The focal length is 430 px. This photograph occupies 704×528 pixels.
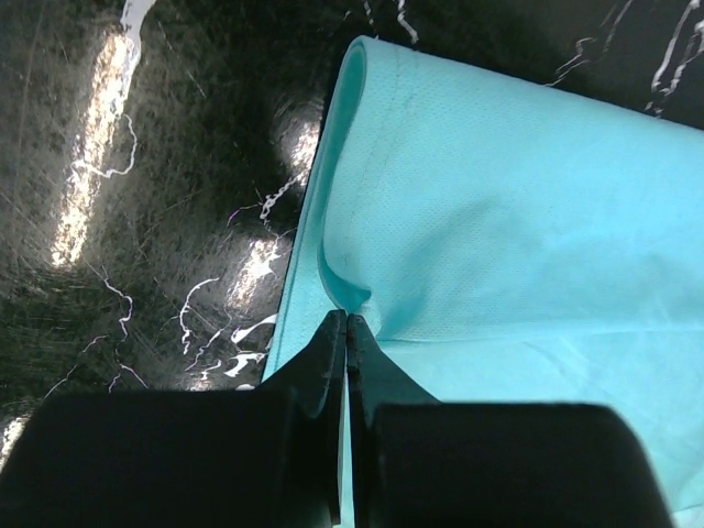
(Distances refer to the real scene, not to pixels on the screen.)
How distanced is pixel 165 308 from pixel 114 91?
0.081 meters

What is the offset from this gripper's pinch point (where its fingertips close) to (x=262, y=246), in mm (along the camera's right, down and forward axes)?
(-34, -28, 19)

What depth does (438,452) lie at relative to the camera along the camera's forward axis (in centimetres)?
3.2

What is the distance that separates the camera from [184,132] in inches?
5.54

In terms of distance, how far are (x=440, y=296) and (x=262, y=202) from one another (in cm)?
8.7

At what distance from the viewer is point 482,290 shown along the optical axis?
0.645ft

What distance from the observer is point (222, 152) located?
0.482 ft

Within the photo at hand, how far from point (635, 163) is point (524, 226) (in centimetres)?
5.7

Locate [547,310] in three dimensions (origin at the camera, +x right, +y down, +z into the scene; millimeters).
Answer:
(100, 22, 220)

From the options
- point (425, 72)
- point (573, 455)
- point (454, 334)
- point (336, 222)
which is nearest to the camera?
point (573, 455)

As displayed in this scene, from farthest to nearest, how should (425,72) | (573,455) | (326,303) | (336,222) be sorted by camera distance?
1. (326,303)
2. (336,222)
3. (425,72)
4. (573,455)

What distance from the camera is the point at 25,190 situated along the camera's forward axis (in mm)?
136

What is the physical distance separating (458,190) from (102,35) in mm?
128

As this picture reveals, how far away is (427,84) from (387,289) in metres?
0.081

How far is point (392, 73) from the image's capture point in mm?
134

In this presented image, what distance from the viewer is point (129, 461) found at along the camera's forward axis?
0.102ft

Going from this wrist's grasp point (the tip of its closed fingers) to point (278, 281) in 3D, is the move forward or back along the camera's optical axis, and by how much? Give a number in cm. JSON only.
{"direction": "forward", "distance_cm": 2.9}

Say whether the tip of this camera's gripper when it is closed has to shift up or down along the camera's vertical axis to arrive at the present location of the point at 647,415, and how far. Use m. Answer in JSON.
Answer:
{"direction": "down", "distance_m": 0.090}

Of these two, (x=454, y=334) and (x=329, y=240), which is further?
(x=454, y=334)

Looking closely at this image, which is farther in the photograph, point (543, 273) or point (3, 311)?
point (543, 273)

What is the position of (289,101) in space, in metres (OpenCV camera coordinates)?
(-0.022, -0.056, 0.145)

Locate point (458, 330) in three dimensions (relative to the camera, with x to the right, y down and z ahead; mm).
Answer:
(50, 30, 206)

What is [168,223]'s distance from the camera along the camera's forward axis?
0.154m

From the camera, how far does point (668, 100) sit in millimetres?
186

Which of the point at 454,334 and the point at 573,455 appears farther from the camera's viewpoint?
the point at 454,334

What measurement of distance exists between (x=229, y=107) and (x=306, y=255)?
0.203ft

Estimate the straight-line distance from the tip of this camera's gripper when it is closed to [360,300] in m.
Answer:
0.029
